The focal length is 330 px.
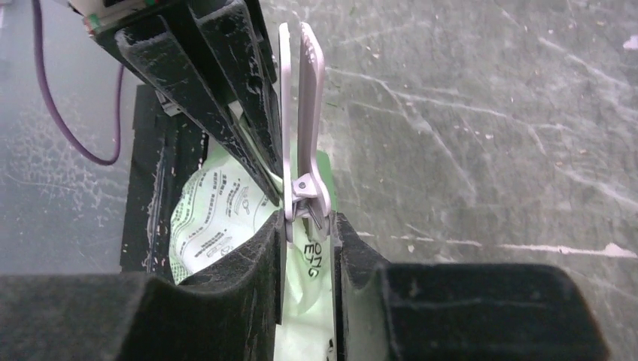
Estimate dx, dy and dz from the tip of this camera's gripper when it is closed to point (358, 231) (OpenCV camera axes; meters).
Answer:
(0.040, 0.035, 0.189)

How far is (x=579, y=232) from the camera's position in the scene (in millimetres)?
274

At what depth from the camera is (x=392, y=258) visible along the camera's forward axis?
12.72 inches

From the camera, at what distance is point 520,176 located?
29.4 centimetres

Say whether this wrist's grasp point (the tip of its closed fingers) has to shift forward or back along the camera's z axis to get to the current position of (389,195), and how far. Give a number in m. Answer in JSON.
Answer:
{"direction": "forward", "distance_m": 0.182}

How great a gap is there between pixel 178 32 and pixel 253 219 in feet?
0.475

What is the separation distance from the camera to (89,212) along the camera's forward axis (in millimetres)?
468

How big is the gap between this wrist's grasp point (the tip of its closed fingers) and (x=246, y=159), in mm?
63

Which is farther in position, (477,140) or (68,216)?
(68,216)

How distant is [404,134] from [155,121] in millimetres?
333

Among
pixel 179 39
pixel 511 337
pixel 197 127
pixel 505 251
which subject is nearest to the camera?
pixel 511 337

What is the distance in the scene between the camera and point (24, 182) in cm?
52.9

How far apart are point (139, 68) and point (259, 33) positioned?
0.240 ft

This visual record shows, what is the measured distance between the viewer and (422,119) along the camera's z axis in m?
0.330

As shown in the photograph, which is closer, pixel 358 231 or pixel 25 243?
pixel 358 231

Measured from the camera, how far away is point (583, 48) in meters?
0.289

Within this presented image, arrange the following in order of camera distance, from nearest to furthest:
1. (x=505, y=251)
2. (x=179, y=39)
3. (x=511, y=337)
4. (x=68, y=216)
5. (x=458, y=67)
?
(x=511, y=337), (x=179, y=39), (x=505, y=251), (x=458, y=67), (x=68, y=216)

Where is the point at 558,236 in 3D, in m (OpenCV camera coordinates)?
(0.202, 0.050, 0.279)

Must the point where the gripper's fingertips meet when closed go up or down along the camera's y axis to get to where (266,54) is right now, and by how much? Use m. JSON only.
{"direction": "up", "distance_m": 0.094}

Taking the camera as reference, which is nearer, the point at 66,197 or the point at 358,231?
the point at 358,231

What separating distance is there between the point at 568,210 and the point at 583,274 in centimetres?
5.4

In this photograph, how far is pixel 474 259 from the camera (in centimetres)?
29.8

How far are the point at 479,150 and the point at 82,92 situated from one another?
1.881 feet

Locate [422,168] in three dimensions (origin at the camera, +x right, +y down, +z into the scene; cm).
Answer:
(9.7, -1.0, 32.4)

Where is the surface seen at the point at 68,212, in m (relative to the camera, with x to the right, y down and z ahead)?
(-0.385, 0.050, 0.484)

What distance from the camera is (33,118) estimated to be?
54.2cm

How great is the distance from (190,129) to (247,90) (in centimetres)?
29.3
